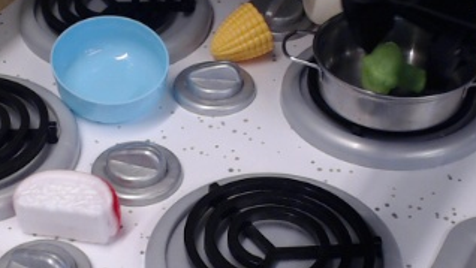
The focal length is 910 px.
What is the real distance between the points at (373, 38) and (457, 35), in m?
0.077
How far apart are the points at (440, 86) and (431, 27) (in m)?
0.038
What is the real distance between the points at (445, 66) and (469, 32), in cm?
2.2
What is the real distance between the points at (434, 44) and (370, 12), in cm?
5.6
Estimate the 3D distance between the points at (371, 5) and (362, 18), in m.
0.009
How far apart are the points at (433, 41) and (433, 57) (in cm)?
1.2
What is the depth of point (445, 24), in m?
0.493
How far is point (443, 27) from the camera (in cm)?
49.2
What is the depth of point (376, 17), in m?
0.538
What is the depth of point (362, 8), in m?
0.518
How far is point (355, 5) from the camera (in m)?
0.515
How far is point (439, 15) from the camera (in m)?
0.475
